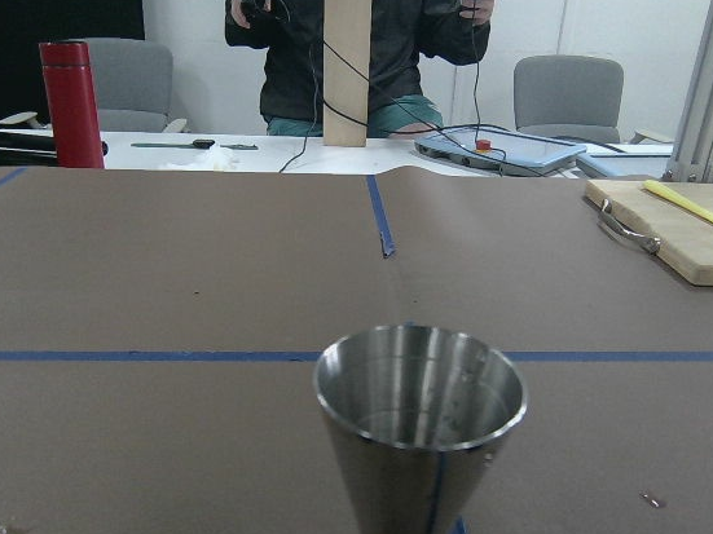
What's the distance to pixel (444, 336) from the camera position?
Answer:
From where the picture was taken, pixel (444, 336) is about 153mm away.
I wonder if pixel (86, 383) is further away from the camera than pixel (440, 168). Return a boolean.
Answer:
false
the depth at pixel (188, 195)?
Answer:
Measured from the camera, pixel (188, 195) is 634mm away.
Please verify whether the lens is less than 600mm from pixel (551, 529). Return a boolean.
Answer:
true
